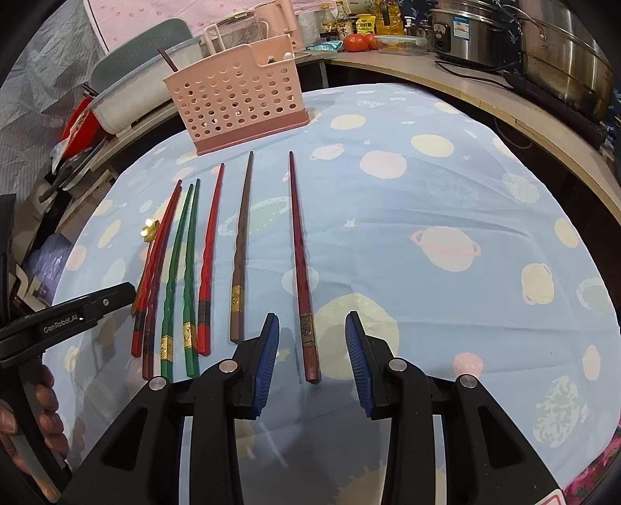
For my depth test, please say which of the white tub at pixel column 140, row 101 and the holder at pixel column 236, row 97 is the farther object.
The white tub, I'd say.
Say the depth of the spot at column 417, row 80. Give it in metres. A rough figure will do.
Roughly 0.35 m from the viewpoint.
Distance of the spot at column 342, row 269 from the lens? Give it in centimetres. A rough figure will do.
It's about 16 cm away.
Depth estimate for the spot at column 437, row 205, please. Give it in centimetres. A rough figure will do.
That's 17 cm.
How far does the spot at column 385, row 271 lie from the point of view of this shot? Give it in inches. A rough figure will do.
Maybe 6 in.
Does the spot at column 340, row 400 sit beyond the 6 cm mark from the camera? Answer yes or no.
Yes.
